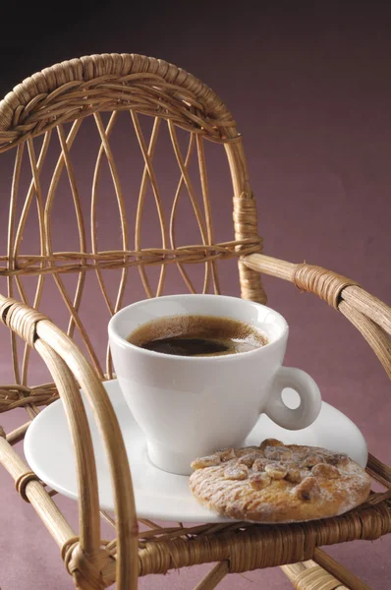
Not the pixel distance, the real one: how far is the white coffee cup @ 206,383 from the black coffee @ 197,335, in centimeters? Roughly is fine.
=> Around 7 cm.
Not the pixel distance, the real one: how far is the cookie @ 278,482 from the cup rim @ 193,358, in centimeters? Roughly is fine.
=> Around 6 cm.
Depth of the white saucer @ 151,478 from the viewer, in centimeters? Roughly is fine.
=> That's 54 cm.
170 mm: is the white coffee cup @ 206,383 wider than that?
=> no
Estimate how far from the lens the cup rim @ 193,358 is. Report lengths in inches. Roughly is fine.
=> Looks like 21 in.
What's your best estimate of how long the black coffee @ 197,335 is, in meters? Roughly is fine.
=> 0.07 m or so.
